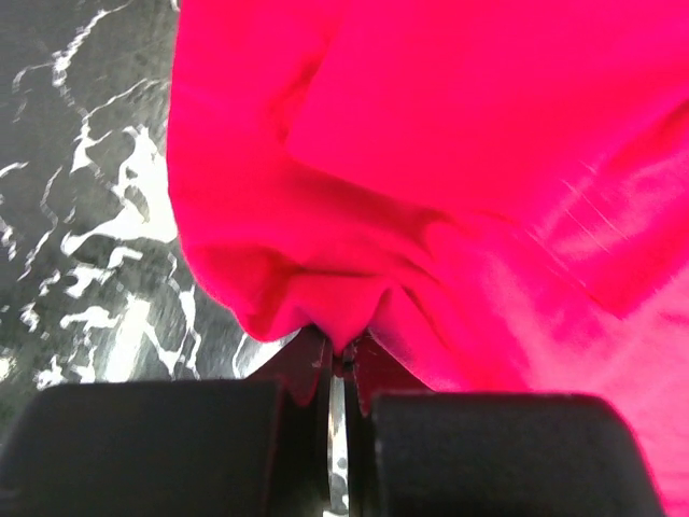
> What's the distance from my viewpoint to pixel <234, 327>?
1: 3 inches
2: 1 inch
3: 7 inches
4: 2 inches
3: 7 inches
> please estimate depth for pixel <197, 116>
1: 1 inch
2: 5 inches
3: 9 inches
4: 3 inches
2: 5 inches
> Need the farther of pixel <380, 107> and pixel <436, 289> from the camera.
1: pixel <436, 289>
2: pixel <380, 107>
1: pixel <436, 289>
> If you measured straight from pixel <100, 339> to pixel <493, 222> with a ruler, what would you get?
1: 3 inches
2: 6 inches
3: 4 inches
2: 6 inches
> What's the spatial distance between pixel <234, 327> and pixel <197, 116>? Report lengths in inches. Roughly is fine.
3 inches
